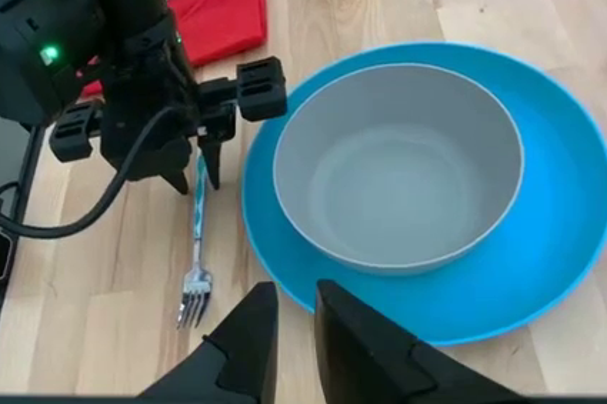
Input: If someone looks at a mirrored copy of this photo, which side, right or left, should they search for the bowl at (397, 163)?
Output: left
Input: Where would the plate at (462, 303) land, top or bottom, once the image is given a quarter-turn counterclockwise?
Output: top
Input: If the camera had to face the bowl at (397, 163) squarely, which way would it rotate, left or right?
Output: right
